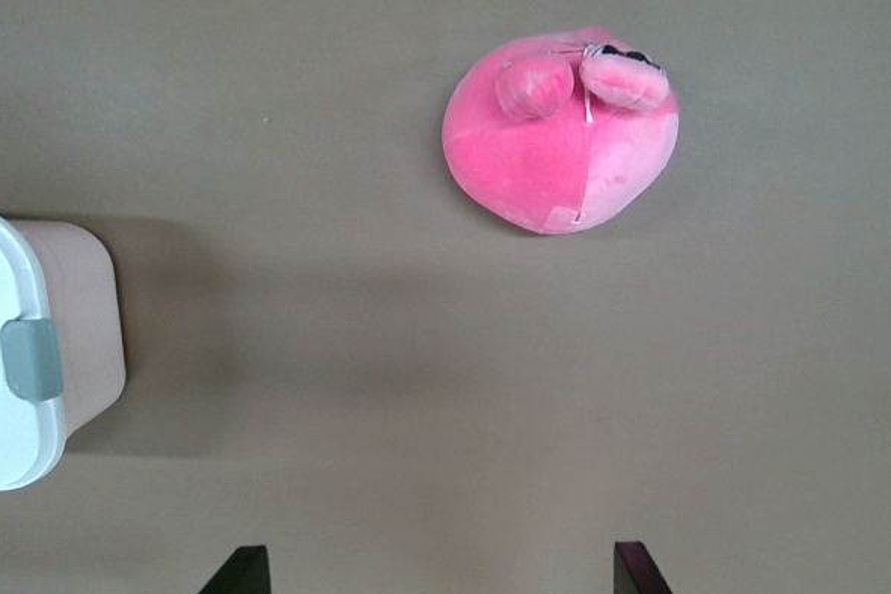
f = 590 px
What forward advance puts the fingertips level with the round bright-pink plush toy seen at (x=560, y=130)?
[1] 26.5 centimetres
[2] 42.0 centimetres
[1] 26.5 centimetres
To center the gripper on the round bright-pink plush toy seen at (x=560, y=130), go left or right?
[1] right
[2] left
[1] right
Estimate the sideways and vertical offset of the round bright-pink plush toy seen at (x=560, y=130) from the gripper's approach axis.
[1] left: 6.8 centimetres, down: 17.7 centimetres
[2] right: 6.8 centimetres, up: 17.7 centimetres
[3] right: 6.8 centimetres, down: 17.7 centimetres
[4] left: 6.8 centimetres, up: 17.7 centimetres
[2] right: 6.8 centimetres, up: 17.7 centimetres
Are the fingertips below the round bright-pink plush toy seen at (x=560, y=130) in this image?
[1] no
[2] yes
[2] yes
